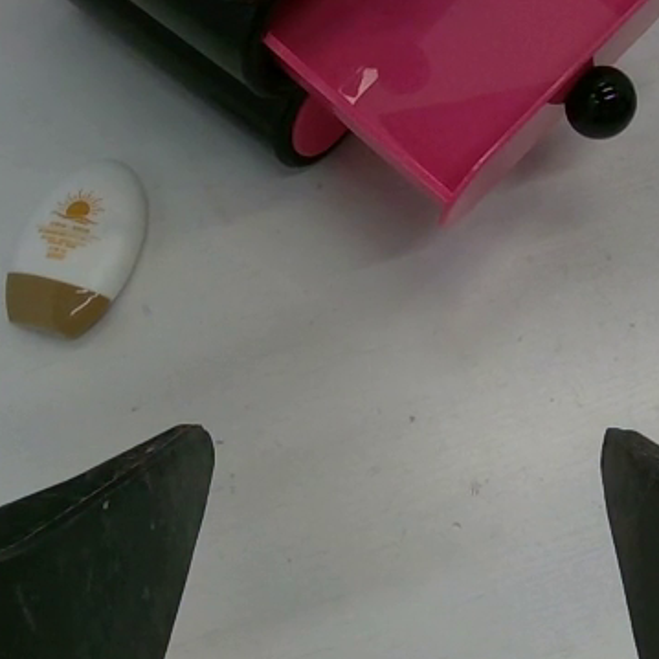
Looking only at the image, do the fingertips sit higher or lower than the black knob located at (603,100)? lower
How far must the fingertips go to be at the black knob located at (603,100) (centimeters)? 21.5
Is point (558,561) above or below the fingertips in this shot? below
